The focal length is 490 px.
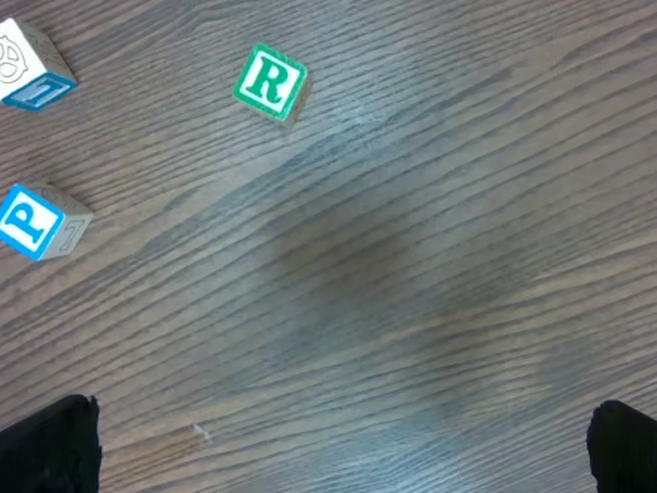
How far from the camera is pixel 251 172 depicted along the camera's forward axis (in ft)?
0.907

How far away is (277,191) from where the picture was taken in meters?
0.277

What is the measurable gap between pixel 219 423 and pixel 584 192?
0.255 m

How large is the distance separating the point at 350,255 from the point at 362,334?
4.7 cm

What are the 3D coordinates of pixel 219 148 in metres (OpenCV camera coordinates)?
(-0.061, -0.055, 0.276)

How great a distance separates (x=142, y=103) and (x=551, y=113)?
0.756 feet

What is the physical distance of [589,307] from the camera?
0.910 feet

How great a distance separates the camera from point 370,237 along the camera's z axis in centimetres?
27.8

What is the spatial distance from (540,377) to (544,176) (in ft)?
0.394

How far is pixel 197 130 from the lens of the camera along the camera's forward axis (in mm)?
275

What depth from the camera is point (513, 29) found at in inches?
10.32

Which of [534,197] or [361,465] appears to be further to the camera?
[361,465]

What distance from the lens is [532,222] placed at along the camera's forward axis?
0.897ft

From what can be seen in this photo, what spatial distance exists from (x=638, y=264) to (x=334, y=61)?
8.36 inches

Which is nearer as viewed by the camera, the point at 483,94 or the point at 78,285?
the point at 483,94

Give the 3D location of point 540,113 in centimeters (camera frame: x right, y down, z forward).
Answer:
(12.0, -7.5, 26.7)

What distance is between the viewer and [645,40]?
26.0cm

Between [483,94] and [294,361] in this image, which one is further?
[294,361]

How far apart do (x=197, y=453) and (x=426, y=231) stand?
0.630 ft

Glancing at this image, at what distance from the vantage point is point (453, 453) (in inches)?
11.45

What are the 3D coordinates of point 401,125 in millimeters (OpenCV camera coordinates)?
(42, -68, 270)
